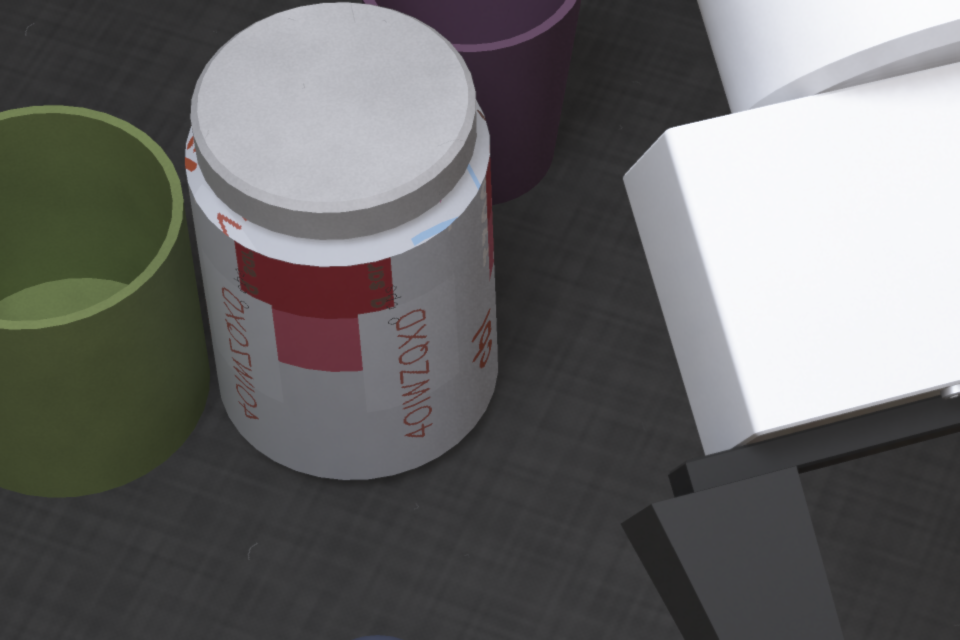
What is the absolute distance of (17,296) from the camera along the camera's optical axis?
0.949m

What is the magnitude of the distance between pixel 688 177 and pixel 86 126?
414 mm

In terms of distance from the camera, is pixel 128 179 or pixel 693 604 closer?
pixel 693 604

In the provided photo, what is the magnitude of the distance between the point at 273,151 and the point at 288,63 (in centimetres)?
3.2

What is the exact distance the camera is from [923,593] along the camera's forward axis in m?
0.877

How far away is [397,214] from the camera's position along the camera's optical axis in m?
0.819

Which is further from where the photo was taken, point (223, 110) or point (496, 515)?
point (496, 515)

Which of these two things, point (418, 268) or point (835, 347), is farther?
point (418, 268)

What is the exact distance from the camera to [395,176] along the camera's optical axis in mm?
816

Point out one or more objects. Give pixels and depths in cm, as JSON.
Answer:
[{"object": "jar", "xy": [345, 239], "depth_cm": 82.3}]

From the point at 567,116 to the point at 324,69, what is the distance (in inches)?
6.65

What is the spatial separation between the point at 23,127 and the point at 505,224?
15.9 centimetres

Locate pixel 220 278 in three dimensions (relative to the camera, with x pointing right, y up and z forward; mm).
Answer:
(-72, 11, 853)

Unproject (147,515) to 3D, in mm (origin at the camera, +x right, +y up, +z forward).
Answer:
(-97, -57, 901)

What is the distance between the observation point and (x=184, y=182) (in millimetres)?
982

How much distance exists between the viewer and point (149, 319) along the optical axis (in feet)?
2.839

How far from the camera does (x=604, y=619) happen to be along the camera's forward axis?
87.4 cm

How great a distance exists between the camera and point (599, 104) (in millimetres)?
998
